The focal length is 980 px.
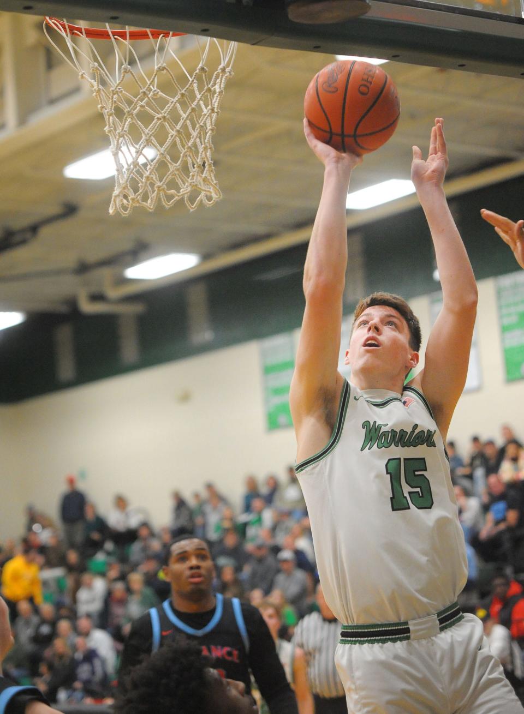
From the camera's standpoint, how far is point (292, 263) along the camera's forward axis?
52.3ft

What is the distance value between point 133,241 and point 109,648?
22.6 feet

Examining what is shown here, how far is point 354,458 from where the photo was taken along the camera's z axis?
269cm

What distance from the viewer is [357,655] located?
2.60m

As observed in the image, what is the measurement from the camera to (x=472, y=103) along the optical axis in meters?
11.2

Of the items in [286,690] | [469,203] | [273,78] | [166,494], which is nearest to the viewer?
[286,690]

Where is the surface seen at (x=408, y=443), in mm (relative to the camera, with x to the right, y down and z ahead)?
(408, 242, 2730)

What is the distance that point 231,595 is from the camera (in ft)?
41.5

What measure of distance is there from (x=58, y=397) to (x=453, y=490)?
1826cm

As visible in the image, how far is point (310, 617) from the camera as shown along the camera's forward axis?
591cm

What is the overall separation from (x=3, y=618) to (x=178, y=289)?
16.0 m

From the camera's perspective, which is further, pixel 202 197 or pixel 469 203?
pixel 469 203

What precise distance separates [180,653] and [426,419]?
1100 mm

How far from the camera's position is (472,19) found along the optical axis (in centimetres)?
331

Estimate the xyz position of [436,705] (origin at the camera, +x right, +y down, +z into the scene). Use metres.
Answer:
(0.45, 0.90, 2.52)

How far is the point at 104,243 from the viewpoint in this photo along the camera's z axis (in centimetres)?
1634

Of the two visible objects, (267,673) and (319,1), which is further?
(267,673)

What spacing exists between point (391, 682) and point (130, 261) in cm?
1483

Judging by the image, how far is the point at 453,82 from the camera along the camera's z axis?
1088cm

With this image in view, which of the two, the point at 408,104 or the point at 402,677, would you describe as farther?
the point at 408,104

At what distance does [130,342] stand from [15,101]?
27.1 feet

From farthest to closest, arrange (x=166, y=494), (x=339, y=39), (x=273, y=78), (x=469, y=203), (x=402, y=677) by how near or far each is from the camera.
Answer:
(x=166, y=494) → (x=469, y=203) → (x=273, y=78) → (x=339, y=39) → (x=402, y=677)

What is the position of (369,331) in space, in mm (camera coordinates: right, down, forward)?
(320, -76, 2914)
